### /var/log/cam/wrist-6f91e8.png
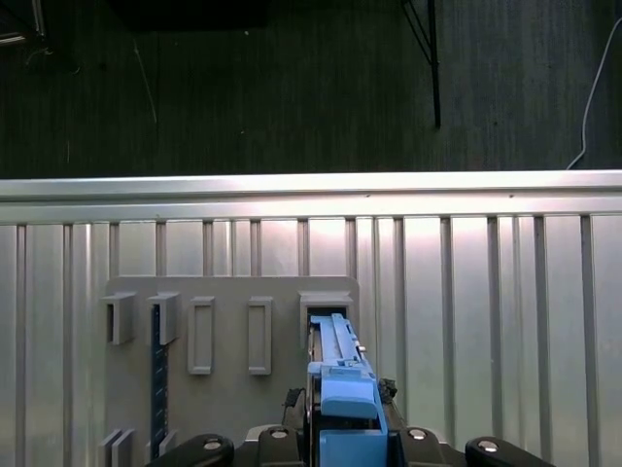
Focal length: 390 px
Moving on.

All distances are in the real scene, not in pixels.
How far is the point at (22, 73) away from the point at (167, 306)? About 123.0cm.
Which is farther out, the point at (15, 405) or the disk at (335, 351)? The point at (15, 405).
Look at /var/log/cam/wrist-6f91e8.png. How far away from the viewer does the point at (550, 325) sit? About 31.6cm.
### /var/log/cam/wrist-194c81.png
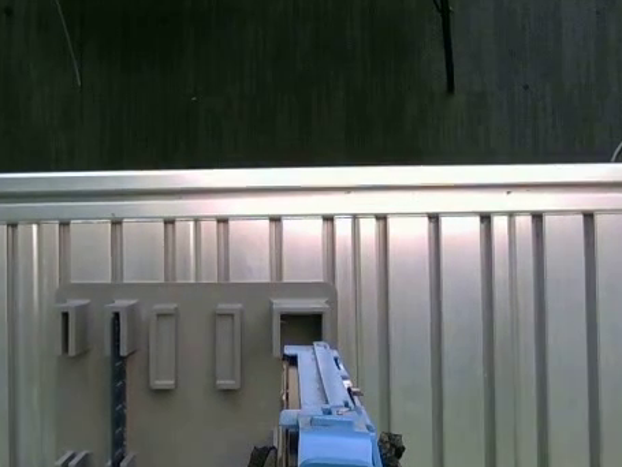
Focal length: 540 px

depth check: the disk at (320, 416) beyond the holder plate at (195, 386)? No.
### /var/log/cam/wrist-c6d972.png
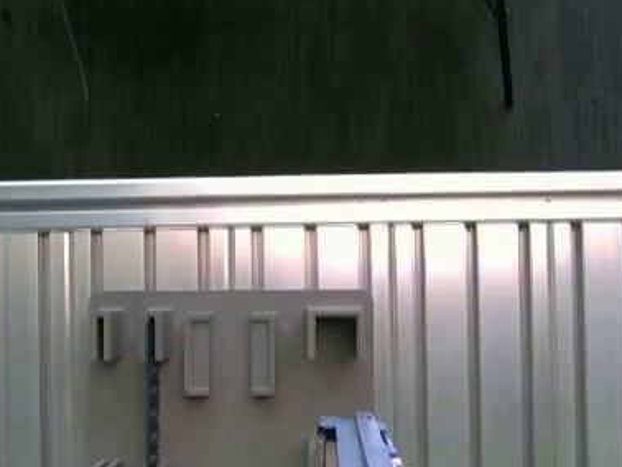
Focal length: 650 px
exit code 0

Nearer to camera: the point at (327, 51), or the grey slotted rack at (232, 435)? The grey slotted rack at (232, 435).
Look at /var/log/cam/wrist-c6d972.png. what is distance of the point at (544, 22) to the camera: About 134.6cm.
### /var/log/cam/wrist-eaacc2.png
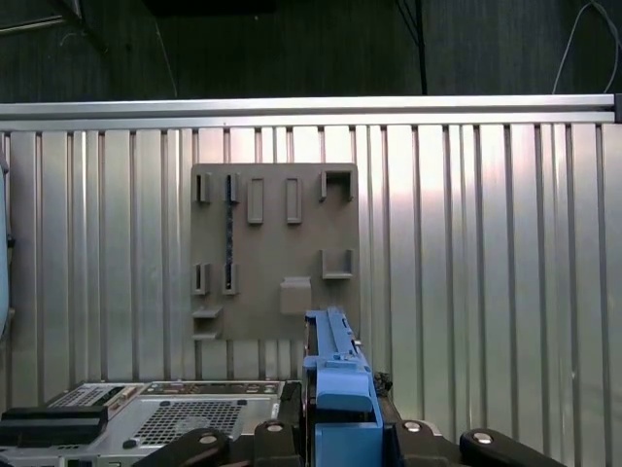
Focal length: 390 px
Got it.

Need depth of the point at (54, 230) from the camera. About 47.8cm.
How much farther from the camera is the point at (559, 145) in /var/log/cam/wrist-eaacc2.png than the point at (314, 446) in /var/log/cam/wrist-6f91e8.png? 36.4cm.
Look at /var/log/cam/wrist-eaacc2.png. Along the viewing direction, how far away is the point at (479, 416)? About 48.1cm.
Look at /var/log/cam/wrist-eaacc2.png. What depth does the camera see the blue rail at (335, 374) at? About 12.8cm.
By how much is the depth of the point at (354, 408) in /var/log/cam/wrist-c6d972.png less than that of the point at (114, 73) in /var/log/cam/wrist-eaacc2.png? 83.6cm.
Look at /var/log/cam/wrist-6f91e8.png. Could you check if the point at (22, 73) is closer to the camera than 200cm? Yes.
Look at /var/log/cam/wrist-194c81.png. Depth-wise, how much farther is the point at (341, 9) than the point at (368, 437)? About 110.9cm.
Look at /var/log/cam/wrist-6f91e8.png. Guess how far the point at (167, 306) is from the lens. About 29.3cm.
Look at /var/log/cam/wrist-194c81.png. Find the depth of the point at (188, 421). About 38.7cm.
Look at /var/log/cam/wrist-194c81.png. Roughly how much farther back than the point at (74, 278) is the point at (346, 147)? About 82.9cm.
